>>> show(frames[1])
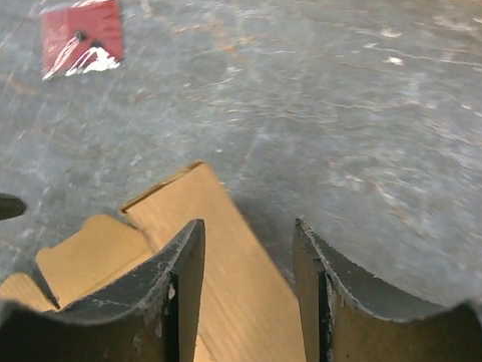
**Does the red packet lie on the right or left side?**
Left

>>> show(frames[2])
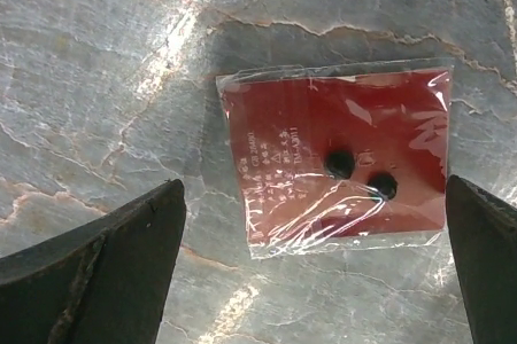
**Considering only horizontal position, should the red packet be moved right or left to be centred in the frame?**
Left

